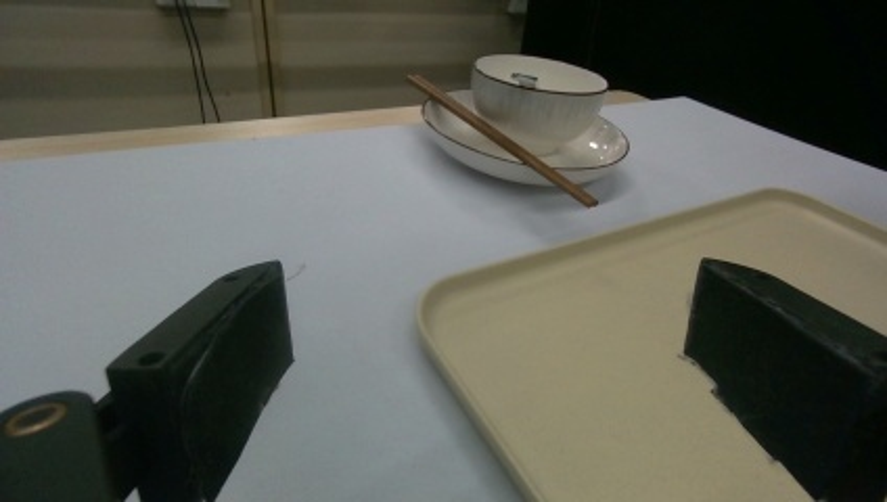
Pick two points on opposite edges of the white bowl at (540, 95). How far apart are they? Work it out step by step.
Real size ≈ 10.0 cm
Edges: (472, 85), (592, 121)
Size in pixels = √((592 - 472)² + (121 - 85)²) = 125 px
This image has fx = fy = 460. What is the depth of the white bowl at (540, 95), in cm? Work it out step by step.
Distance = focal length · real size / size in pixels = 460 · 10.0 / 125 = 36.8 cm
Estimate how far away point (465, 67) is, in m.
1.83
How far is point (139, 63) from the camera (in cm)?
132.3
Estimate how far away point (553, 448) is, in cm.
17.7
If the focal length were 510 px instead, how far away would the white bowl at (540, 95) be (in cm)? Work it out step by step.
Distance = focal length · real size / size in pixels = 510 · 10.0 / 125 = 40.8 cm
